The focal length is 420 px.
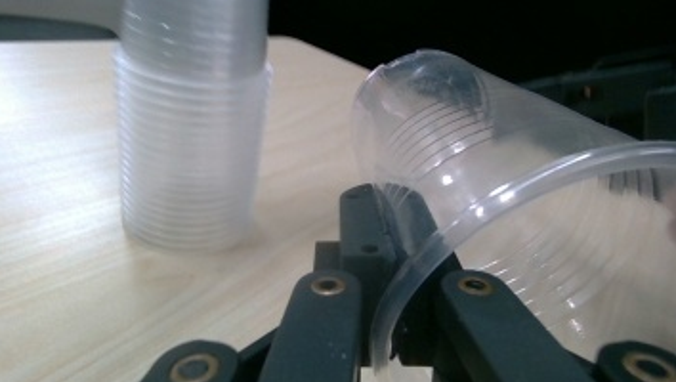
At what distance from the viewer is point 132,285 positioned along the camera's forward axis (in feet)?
0.630

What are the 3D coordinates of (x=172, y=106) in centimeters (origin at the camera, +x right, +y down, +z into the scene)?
(-6.9, -3.6, 17.3)

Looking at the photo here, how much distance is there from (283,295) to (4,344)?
0.369ft

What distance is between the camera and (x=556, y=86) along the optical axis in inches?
7.38

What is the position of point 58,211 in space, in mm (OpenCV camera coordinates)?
(-151, 11, 221)

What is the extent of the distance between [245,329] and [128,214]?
87 mm

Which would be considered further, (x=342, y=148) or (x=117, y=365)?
(x=342, y=148)

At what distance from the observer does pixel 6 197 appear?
222 mm

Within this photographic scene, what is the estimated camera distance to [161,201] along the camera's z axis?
20.0 centimetres

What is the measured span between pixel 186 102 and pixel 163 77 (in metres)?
0.013

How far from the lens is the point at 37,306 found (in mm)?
172

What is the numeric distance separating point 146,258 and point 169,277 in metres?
0.018

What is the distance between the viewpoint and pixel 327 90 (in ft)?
1.600

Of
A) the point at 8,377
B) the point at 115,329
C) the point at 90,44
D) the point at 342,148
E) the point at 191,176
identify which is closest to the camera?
the point at 8,377

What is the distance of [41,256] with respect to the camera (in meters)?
0.193

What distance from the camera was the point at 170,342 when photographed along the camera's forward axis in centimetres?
17.2

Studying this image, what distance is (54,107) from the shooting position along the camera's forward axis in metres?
0.314

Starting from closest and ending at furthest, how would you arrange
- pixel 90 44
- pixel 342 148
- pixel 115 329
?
1. pixel 115 329
2. pixel 342 148
3. pixel 90 44

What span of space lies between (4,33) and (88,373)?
4.210ft

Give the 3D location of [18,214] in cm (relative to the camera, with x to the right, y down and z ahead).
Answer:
(-16.6, 1.2, 21.3)

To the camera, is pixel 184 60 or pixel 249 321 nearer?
pixel 184 60

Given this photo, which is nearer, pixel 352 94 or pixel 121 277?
pixel 121 277
